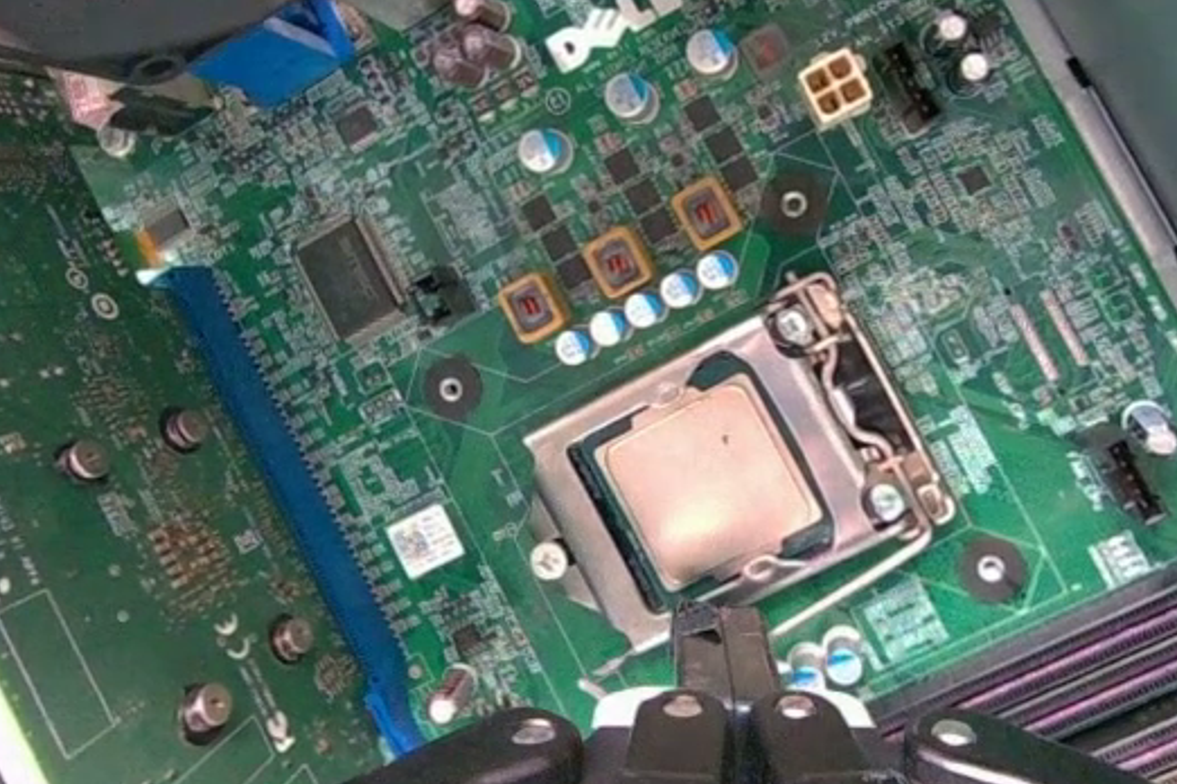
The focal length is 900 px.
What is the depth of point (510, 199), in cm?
17.3
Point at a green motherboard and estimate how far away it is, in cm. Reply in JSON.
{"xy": [382, 237], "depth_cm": 17.7}
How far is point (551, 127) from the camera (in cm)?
17.2
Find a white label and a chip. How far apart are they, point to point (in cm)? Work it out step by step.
White label: at (422, 539), depth ≈ 17.7 cm
Chip: at (341, 264), depth ≈ 17.6 cm
Difference across the image ≈ 5.7 cm
Depth difference = 17.7 - 17.6 = 0.1 cm
Distance = √(difference across the image² + depth difference²) = √(5.7² + 0.1²) = 5.7 cm
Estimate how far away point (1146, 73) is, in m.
0.14
